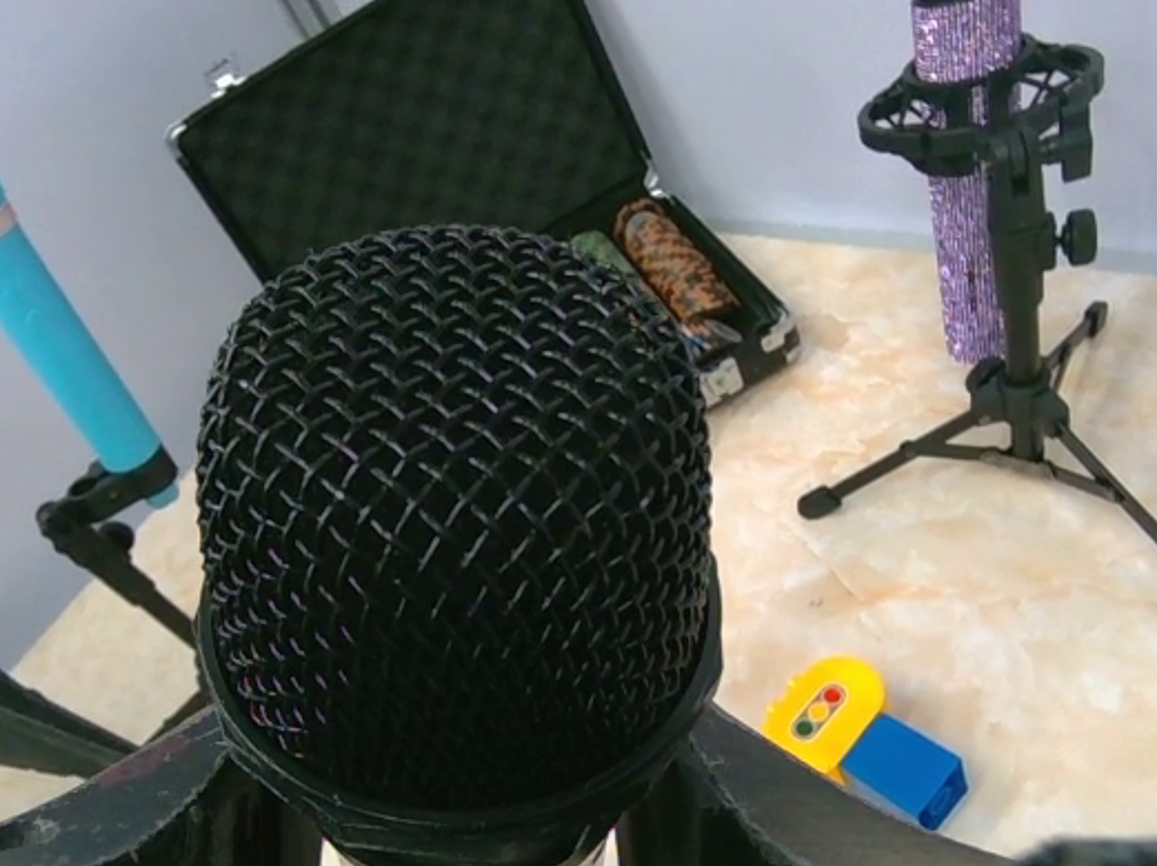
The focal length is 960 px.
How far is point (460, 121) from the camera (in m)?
0.691
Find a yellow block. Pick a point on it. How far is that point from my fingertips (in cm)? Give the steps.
Where the fingertips would meet: pixel (474, 650), depth ≈ 14.9 cm
Yellow block: pixel (816, 722), depth ≈ 42.6 cm
Ahead = object depth − fingertip depth = 42.6 − 14.9 = 27.7 cm
Right of the fingertips ≈ 14.4 cm
Down from the fingertips ≈ 7.1 cm
Straight-line distance = √(ahead² + right² + down²) = √(27.7² + 14.4² + 7.1²) = 32.0 cm
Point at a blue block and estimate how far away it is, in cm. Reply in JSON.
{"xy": [909, 771], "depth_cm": 39.5}
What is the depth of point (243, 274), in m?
0.875
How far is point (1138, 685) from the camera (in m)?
0.408
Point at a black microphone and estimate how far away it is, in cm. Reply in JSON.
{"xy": [463, 616], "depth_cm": 7.3}
